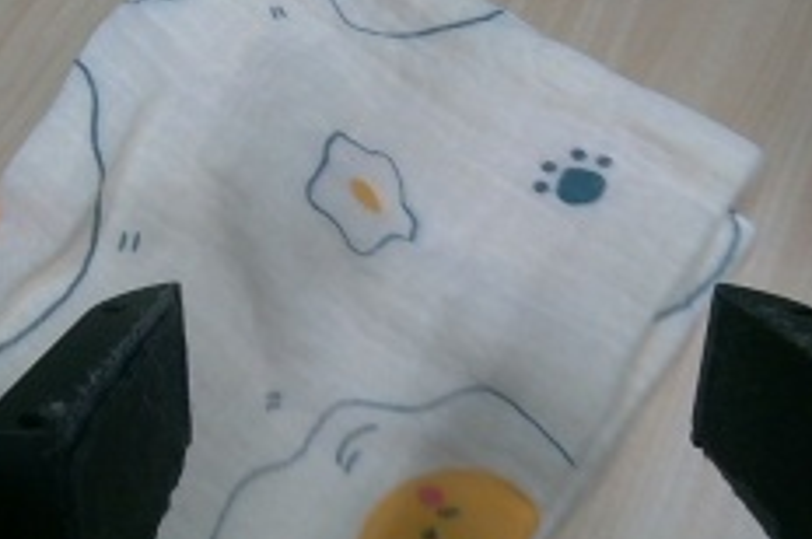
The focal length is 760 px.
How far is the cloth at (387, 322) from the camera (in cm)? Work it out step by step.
Real size ≈ 15.5 cm
Edges: (60, 93), (596, 468)
Apparent size = √((596 - 60)² + (468 - 93)²) = 654 px
Distance from the camera = focal length × real size / apparent size = 760 × 15.5 / 654 = 18.0 cm
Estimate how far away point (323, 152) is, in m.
0.183
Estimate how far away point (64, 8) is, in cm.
21.4
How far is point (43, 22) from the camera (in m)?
0.213
